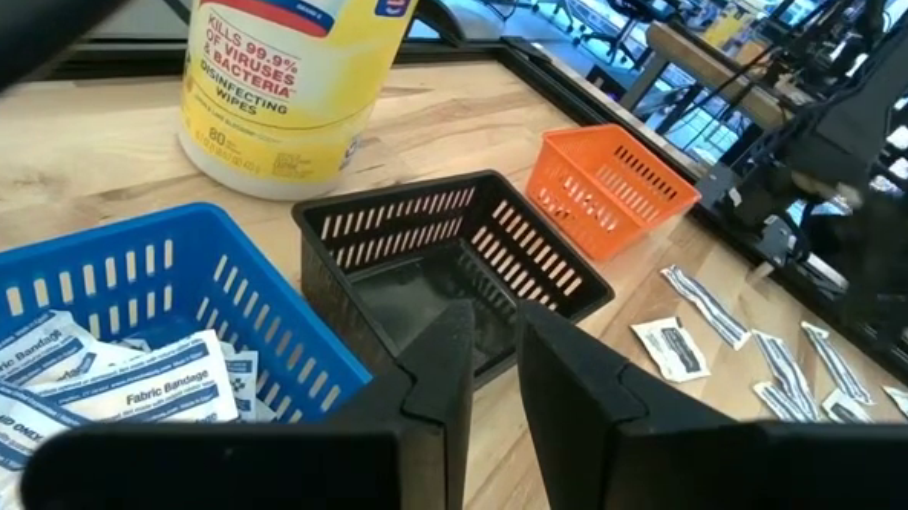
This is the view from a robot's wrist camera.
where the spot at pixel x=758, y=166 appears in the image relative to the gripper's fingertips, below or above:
above
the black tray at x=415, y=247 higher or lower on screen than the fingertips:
higher
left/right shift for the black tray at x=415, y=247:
3.4 cm to the left
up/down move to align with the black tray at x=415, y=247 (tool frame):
5.8 cm down
